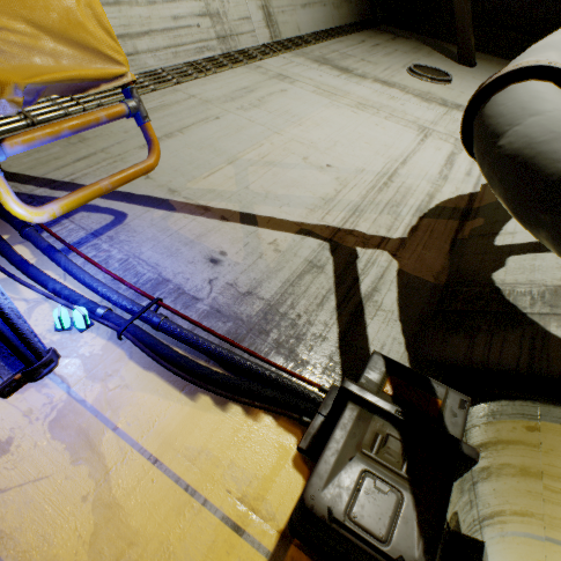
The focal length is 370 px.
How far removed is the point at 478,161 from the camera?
2361 mm

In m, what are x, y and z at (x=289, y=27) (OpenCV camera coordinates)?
(0.13, -4.84, 7.23)

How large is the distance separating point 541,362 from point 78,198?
258cm

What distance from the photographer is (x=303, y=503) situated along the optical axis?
49.2 inches

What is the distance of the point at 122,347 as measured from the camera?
186cm

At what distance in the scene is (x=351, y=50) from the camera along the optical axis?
25.3 feet

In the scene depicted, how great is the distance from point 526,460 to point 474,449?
100 centimetres

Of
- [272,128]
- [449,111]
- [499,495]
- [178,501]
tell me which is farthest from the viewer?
[449,111]

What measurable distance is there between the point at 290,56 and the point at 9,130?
16.5 feet

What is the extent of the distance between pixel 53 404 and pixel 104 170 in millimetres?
2069

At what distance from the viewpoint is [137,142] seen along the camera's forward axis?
3392 mm

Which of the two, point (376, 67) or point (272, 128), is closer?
point (272, 128)

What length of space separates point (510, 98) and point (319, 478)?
2.30 meters

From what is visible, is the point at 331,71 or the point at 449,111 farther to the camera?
the point at 331,71

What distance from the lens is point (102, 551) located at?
1.26 metres

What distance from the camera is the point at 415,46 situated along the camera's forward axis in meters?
9.12

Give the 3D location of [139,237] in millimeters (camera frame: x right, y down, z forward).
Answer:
(-984, -293, 2479)

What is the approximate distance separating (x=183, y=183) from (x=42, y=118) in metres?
1.57

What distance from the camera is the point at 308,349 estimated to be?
2121 mm

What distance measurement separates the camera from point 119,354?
183 centimetres

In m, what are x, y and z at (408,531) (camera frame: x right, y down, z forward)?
(0.41, 0.81, 1.23)

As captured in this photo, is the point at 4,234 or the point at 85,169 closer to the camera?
the point at 4,234

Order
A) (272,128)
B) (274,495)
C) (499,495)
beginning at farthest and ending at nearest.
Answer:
(272,128) > (499,495) > (274,495)
